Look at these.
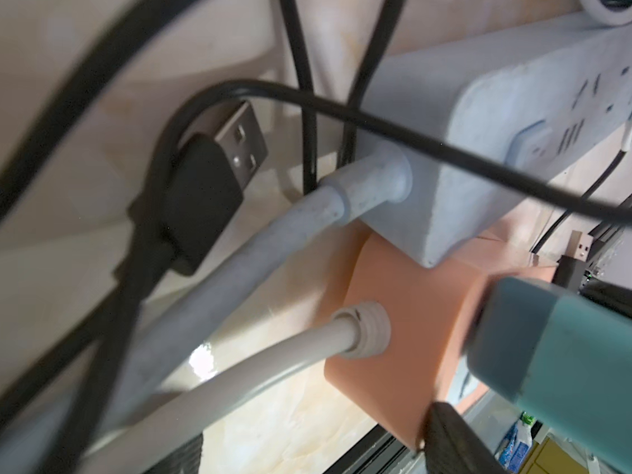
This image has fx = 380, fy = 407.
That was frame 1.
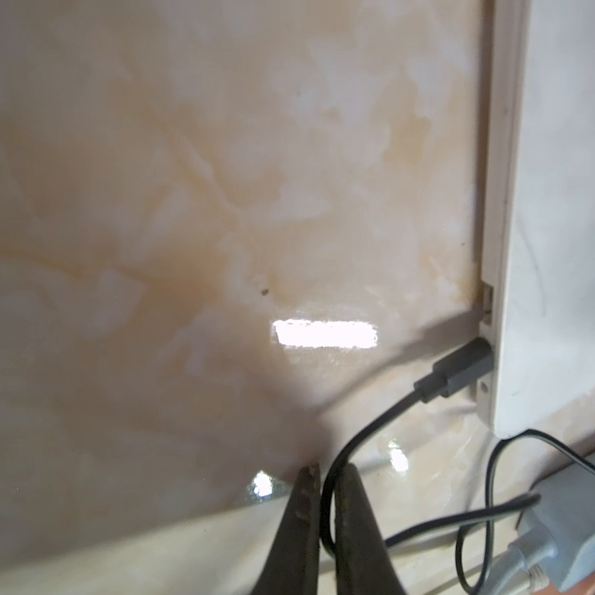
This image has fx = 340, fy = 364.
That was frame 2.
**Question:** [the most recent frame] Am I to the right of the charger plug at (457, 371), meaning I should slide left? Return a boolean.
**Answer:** false

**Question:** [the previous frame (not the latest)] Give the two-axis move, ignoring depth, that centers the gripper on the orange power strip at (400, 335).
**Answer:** 2.4 cm to the right and 1.9 cm up should do it.

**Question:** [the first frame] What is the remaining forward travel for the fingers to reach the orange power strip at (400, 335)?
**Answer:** The orange power strip at (400, 335) is 1.1 cm ahead.

